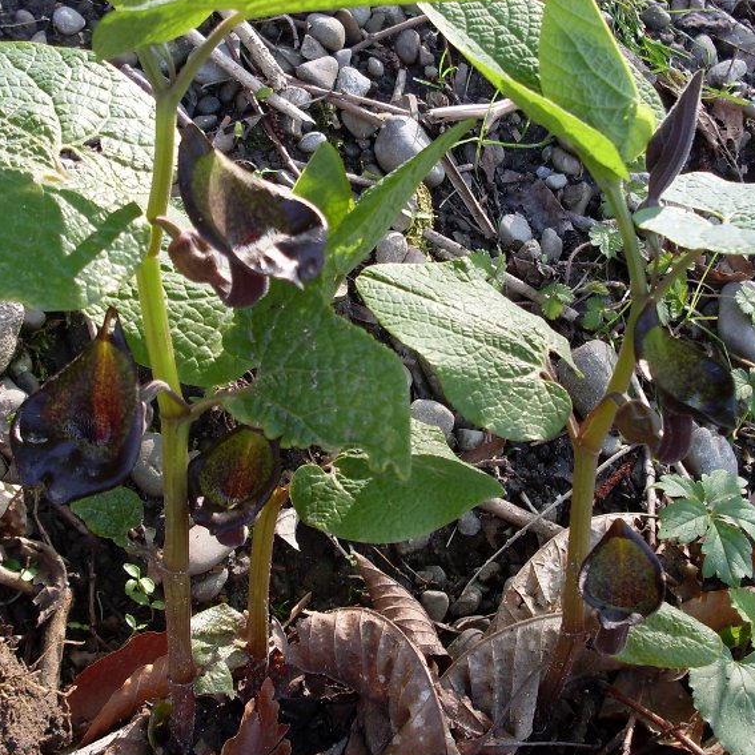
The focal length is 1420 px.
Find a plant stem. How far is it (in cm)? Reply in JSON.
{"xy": [169, 377], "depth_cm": 34.0}
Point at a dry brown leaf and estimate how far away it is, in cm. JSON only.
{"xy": [385, 701], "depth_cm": 41.9}
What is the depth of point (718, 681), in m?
0.418
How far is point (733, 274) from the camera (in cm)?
57.8
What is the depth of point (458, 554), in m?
0.483
